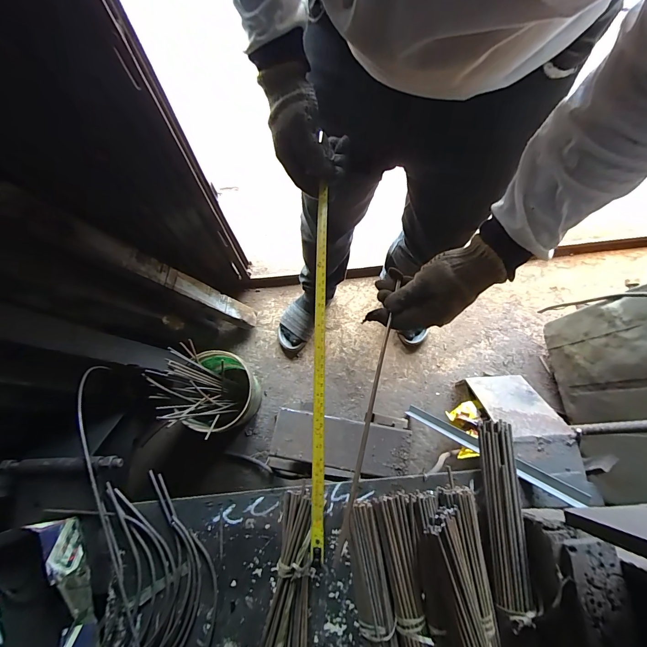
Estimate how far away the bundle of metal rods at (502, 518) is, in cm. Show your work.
Opposite edges: (493, 420), (515, 615)
Real size: about 30.2 cm
Size in pixels = sqrt((515 - 493)^2 + (615 - 420)^2) = 196 px
Focal length: about 330 px
Depth = focal length * real size / size in pixels = 330 * 30.2 / 196 = 50.8 cm
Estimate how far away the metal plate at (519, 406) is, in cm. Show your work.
Opposite edges: (464, 379), (573, 435)
Real size: about 30.4 cm
Size in pixels = sqrt((573 - 464)^2 + (435 - 379)^2) = 123 px
Depth = focal length * real size / size in pixels = 330 * 30.4 / 123 = 81.6 cm
